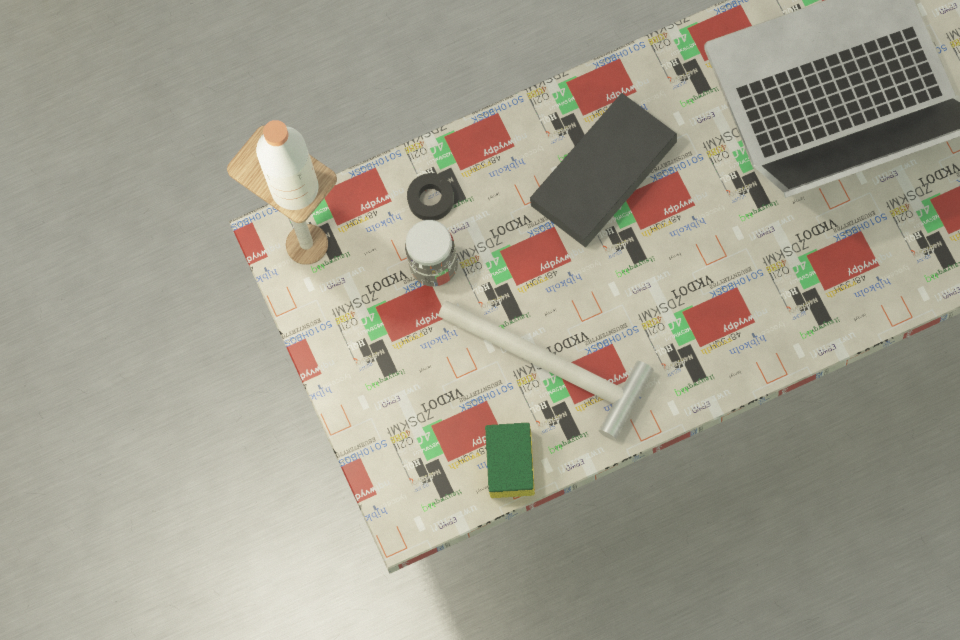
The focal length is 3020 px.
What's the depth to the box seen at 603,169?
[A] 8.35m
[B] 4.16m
B
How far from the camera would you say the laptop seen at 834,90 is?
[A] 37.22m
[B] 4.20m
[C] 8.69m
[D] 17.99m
B
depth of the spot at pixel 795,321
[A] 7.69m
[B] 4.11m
B
